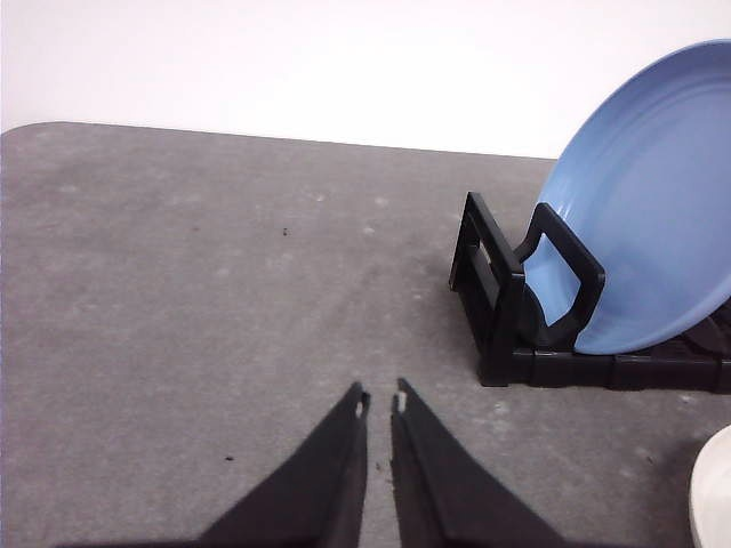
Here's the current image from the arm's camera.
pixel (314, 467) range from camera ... 85 mm
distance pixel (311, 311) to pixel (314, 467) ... 282 mm
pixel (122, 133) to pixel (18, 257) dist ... 330 mm
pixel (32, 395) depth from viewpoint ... 275 mm
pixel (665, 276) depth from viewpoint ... 304 mm
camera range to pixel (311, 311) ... 365 mm
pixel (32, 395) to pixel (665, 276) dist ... 357 mm
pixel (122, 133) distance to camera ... 668 mm
